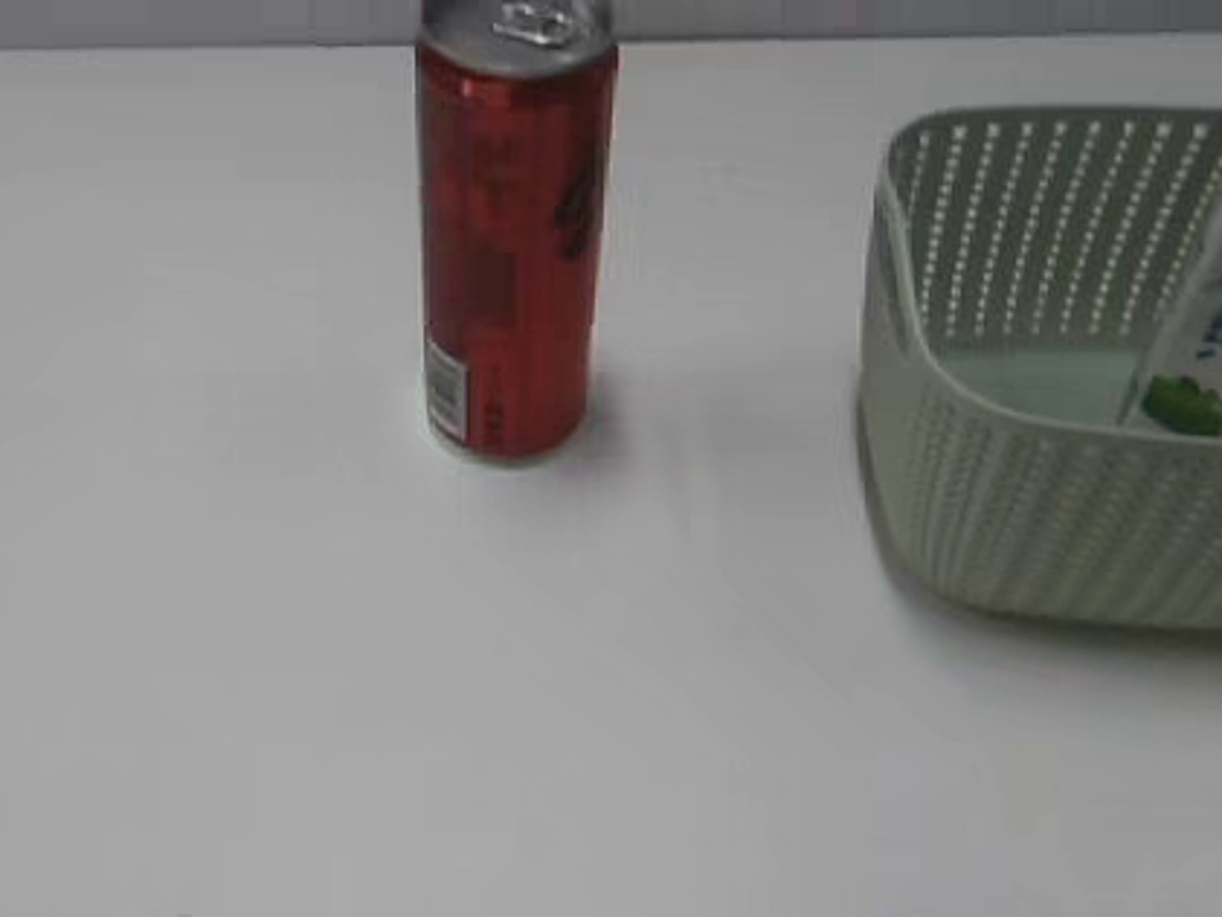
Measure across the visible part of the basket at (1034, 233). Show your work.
Real span ≈ 17.3 cm
Edges: (1146, 111), (1146, 625)
Span in the image = 625 - 111 = 514 px
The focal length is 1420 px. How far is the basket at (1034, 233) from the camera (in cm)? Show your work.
Distance from the camera = focal length × real span / span in the image = 1420 × 17.3 / 514 = 47.8 cm
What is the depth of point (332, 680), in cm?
44.0
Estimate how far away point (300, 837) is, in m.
0.406
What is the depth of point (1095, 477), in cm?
38.5
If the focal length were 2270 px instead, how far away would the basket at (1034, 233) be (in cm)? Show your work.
Distance from the camera = focal length × real span / span in the image = 2270 × 17.3 / 514 = 76.4 cm
